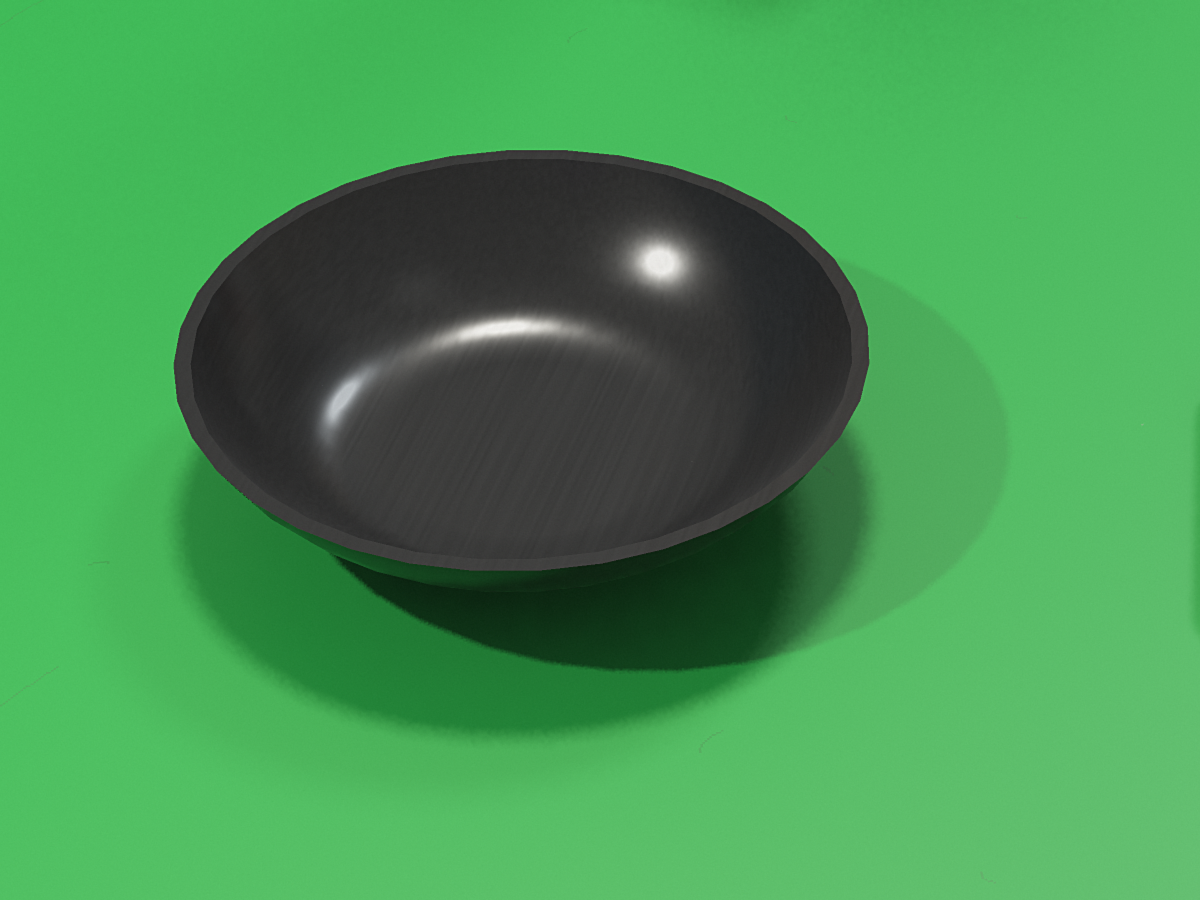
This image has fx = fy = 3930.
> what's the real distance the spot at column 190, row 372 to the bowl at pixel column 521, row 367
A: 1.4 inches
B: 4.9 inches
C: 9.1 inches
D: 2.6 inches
D: 2.6 inches
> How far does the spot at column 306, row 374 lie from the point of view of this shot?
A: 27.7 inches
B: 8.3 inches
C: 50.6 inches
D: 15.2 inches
A: 27.7 inches
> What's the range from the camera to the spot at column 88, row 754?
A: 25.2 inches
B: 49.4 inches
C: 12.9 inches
A: 25.2 inches
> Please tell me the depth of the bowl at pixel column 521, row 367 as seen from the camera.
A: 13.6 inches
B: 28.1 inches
B: 28.1 inches
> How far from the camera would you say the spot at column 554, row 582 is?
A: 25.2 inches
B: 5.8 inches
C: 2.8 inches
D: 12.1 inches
A: 25.2 inches
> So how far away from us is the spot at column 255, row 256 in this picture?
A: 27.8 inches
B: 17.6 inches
A: 27.8 inches
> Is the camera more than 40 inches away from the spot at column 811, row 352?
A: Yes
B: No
B: No
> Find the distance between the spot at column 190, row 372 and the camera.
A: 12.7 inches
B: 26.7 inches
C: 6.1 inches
B: 26.7 inches
